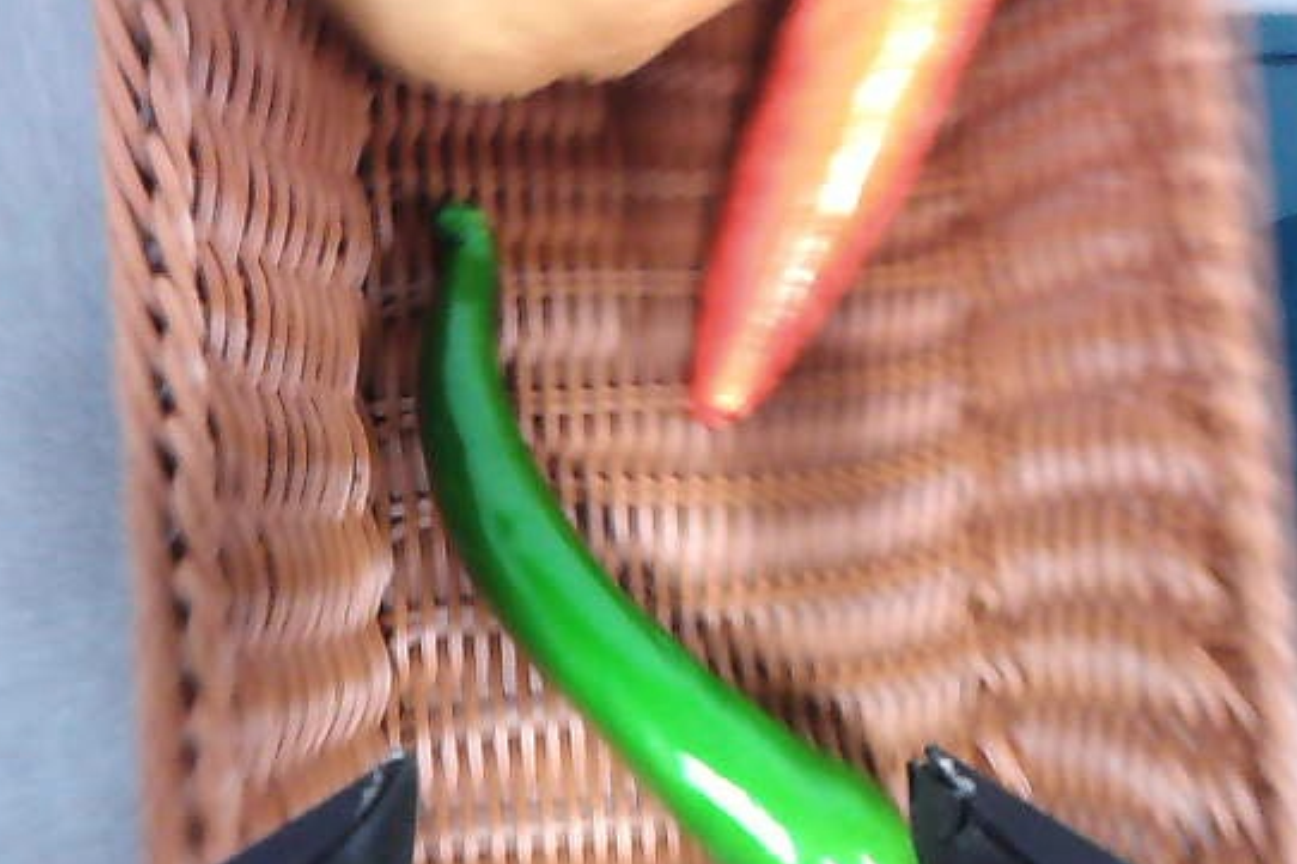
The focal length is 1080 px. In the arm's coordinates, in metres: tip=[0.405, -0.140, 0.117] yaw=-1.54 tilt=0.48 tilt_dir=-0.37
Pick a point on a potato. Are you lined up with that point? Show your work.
Potato: at (520, 29)
Going straight down, the gripper lands at: (595, 745)
Offset right in the image ≈ -0.014 m
Offset up in the image ≈ 0.123 m
Image right, in the arm's axes = (cos(yaw), sin(yaw)) = (cos(-1.54), sin(-1.54)) = (0.031, -1.000)
Image up, in the arm's axes = (-sin(yaw), cos(yaw)) = (1.000, 0.031)
Move = offset right × image right + offset up × image up = -0.014 × (0.031, -1.000) + 0.123 × (1.000, 0.031) = (0.123, 0.018) m
Target = tip + move = (0.405, -0.140) + (0.123, 0.018) = (0.528, -0.122) m
Distance to move = √(0.123² + 0.018²) = 0.124 m
Lined up (within 0.02 m)? 0.124 ≥ 0.02, so no
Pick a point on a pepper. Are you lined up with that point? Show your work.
Pepper: at (630, 652)
Going straight down, the gripper lands at: (595, 745)
Offset right in the image ≈ 0.007 m
Offset up in the image ≈ 0.017 m
Image right, in the arm's axes = (cos(yaw), sin(yaw)) = (cos(-1.54), sin(-1.54)) = (0.031, -1.000)
Image up, in the arm's axes = (-sin(yaw), cos(yaw)) = (1.000, 0.031)
Move = offset right × image right + offset up × image up = 0.007 × (0.031, -1.000) + 0.017 × (1.000, 0.031) = (0.017, -0.006) m
Target = tip + move = (0.405, -0.140) + (0.017, -0.006) = (0.422, -0.146) m
Distance to move = √(0.017² + (-0.006)²) = 0.018 m
Lined up (within 0.02 m)? 0.018 < 0.02, so yes
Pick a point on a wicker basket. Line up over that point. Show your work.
Wicker basket: at (247, 594)
Going straight down, the gripper lands at: (595, 745)
Offset right in the image ≈ -0.056 m
Offset up in the image ≈ 0.026 m
Image right, in the arm's axes = (cos(yaw), sin(yaw)) = (cos(-1.54), sin(-1.54)) = (0.031, -1.000)
Image up, in the arm's axes = (-sin(yaw), cos(yaw)) = (1.000, 0.031)
Move = offset right × image right + offset up × image up = -0.056 × (0.031, -1.000) + 0.026 × (1.000, 0.031) = (0.024, 0.057) m
Target = tip + move = (0.405, -0.140) + (0.024, 0.057) = (0.429, -0.083) m
Distance to move = √(0.024² + 0.057²) = 0.062 m
Lined up already (within 0.02 m)? 0.062 ≥ 0.02, so no
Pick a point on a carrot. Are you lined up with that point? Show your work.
Carrot: at (831, 195)
Going straight down, the gripper lands at: (595, 745)
Offset right in the image ≈ 0.045 m
Offset up in the image ≈ 0.104 m
Image right, in the arm's axes = (cos(yaw), sin(yaw)) = (cos(-1.54), sin(-1.54)) = (0.031, -1.000)
Image up, in the arm's axes = (-sin(yaw), cos(yaw)) = (1.000, 0.031)
Move = offset right × image right + offset up × image up = 0.045 × (0.031, -1.000) + 0.104 × (1.000, 0.031) = (0.105, -0.042) m
Target = tip + move = (0.405, -0.140) + (0.105, -0.042) = (0.510, -0.182) m
Distance to move = √(0.105² + (-0.042)²) = 0.113 m
Lined up (within 0.02 m)? 0.113 ≥ 0.02, so no
